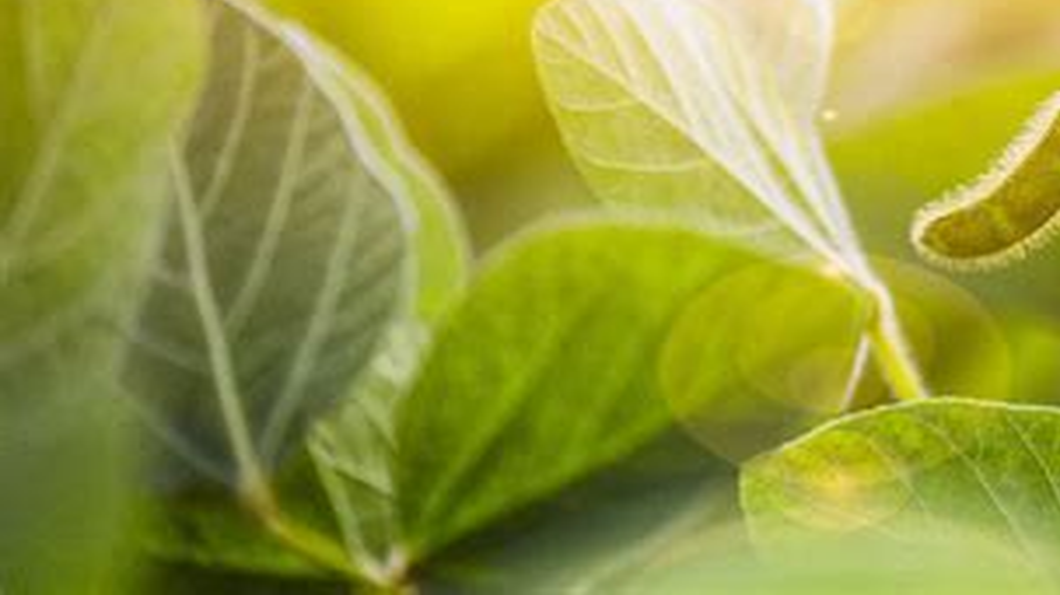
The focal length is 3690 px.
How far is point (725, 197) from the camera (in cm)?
54.1
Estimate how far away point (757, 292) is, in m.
0.473
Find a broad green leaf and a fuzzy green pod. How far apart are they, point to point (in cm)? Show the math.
Broad green leaf: at (267, 257), depth ≈ 47.7 cm
Fuzzy green pod: at (1033, 173), depth ≈ 49.6 cm
Difference in the image plane ≈ 10.1 cm
Depth difference = 49.6 - 47.7 = 1.9 cm
Distance = sqrt(difference in the image plane^2 + depth difference^2) = sqrt(10.1^2 + 1.9^2) = 10.3 cm
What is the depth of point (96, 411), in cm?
42.5
